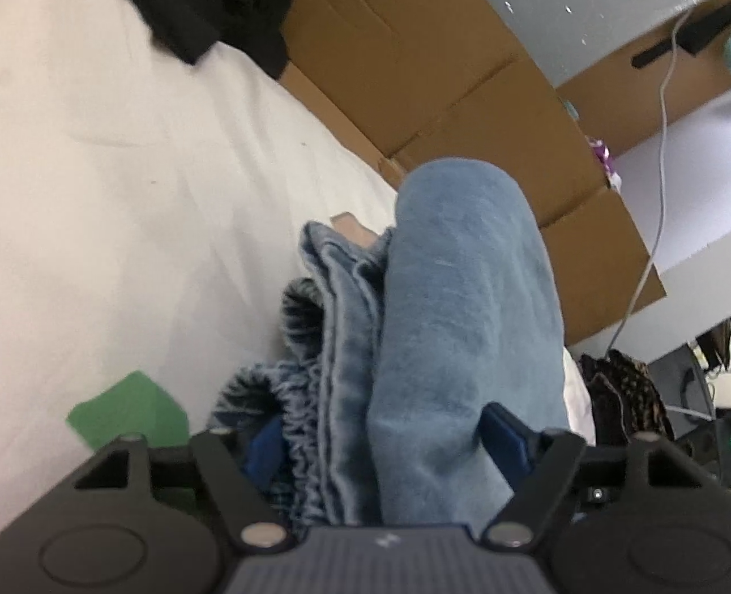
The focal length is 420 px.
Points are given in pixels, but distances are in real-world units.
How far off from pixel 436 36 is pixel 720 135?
635mm

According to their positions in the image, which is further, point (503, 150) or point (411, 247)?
point (503, 150)

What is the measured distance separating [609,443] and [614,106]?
2.059ft

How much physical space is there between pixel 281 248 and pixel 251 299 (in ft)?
0.140

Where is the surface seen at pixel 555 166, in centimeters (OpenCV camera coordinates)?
(22.7, -16.0, 45.9)

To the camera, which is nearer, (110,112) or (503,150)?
(110,112)

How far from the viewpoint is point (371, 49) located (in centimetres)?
40.4

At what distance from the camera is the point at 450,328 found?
0.384 ft

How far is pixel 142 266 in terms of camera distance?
0.439 ft

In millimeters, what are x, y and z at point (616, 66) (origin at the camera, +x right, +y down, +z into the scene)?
(464, -444, 611)

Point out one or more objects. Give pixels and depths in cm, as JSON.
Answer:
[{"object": "green scrap", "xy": [131, 411], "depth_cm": 10.7}, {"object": "white sheet", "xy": [80, 196], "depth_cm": 12.2}]

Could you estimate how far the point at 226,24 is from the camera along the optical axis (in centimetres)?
27.9

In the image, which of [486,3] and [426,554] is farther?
[486,3]

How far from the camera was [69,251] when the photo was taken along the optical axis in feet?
0.366

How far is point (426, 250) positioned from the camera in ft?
0.423

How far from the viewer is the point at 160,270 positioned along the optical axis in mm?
140

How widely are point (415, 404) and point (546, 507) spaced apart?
0.154ft

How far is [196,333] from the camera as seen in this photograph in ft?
0.462
